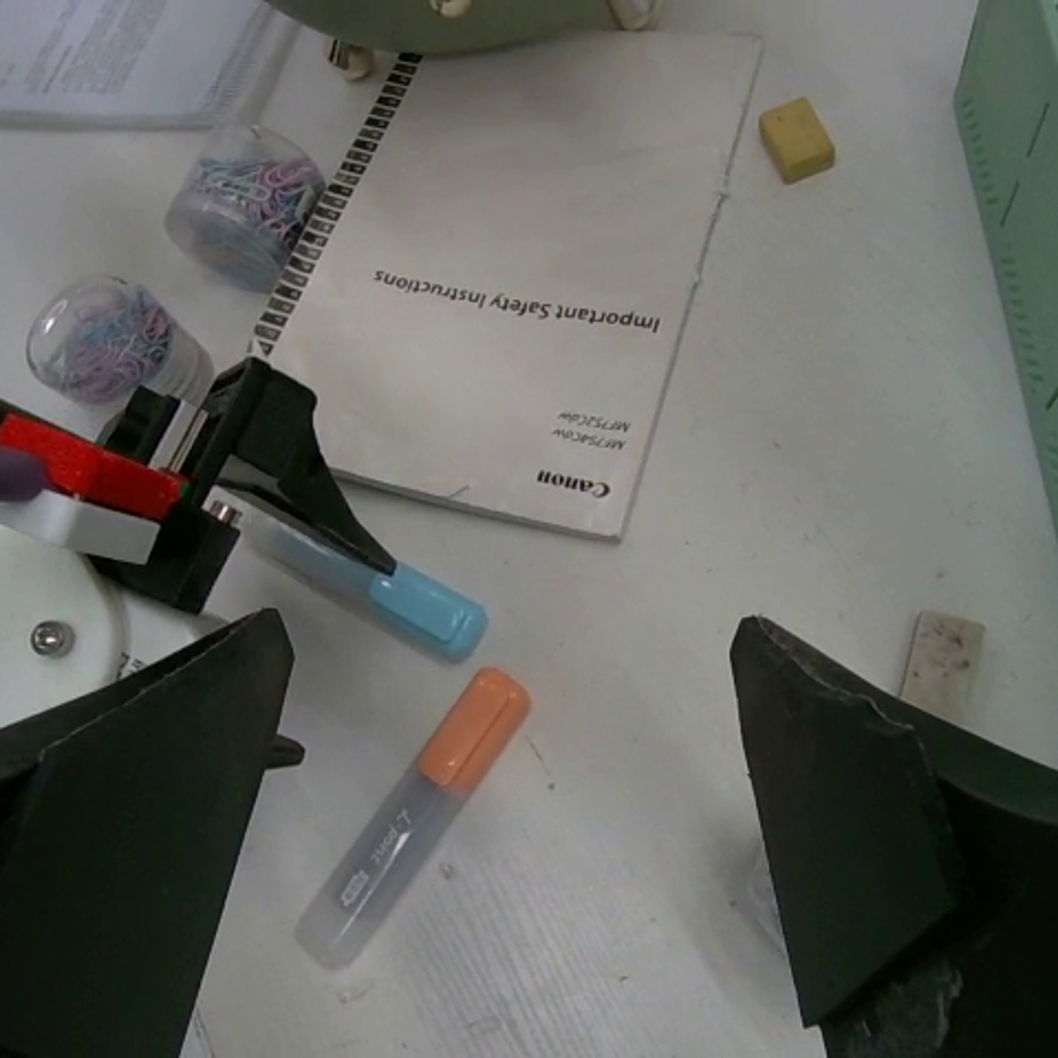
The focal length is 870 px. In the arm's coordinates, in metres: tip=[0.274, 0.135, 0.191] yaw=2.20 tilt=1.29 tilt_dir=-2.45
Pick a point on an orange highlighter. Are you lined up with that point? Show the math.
Orange highlighter: pixel (424, 803)
Where the gripper would land if lowered straight down: (630, 774)
Gap right in the image ≈ -0.074 m
Gap up in the image ≈ -0.009 m
Image right, in the arm's axes = (cos(yaw), sin(yaw)) = (cos(2.20), sin(2.20)) = (-0.589, 0.808)
Image up, in the arm's axes = (-sin(yaw), cos(yaw)) = (-0.808, -0.589)
Move = gap right × image right + gap up × image up = -0.074 × (-0.589, 0.808) + (-0.009) × (-0.808, -0.589) = (0.051, -0.054) m
Target = tip + move = (0.274, 0.135) + (0.051, -0.054) = (0.325, 0.081) m
Distance to move = √(0.051² + (-0.054)²) = 0.074 m
Lined up (within 0.02 m)? 0.074 ≥ 0.02, so no
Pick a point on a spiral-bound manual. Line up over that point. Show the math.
Spiral-bound manual: pixel (479, 307)
Where the gripper would land if lowered straight down: (630, 774)
Gap right in the image ≈ -0.058 m
Gap up in the image ≈ 0.201 m
Image right, in the arm's axes = (cos(yaw), sin(yaw)) = (cos(2.20), sin(2.20)) = (-0.589, 0.808)
Image up, in the arm's axes = (-sin(yaw), cos(yaw)) = (-0.808, -0.589)
Move = gap right × image right + gap up × image up = -0.058 × (-0.589, 0.808) + 0.201 × (-0.808, -0.589) = (-0.128, -0.165) m
Target = tip + move = (0.274, 0.135) + (-0.128, -0.165) = (0.146, -0.030) m
Distance to move = √((-0.128)² + (-0.165)²) = 0.209 m
Already lined up (within 0.02 m)? 0.209 ≥ 0.02, so no
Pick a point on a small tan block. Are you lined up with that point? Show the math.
Small tan block: pixel (792, 131)
Where the gripper would land if lowered straight down: (630, 774)
Gap right in the image ≈ 0.083 m
Gap up in the image ≈ 0.265 m
Image right, in the arm's axes = (cos(yaw), sin(yaw)) = (cos(2.20), sin(2.20)) = (-0.589, 0.808)
Image up, in the arm's axes = (-sin(yaw), cos(yaw)) = (-0.808, -0.589)
Move = gap right × image right + gap up × image up = 0.083 × (-0.589, 0.808) + 0.265 × (-0.808, -0.589) = (-0.263, -0.089) m
Target = tip + move = (0.274, 0.135) + (-0.263, -0.089) = (0.011, 0.046) m
Distance to move = √((-0.263)² + (-0.089)²) = 0.278 m
Lined up (within 0.02 m)? 0.278 ≥ 0.02, so no
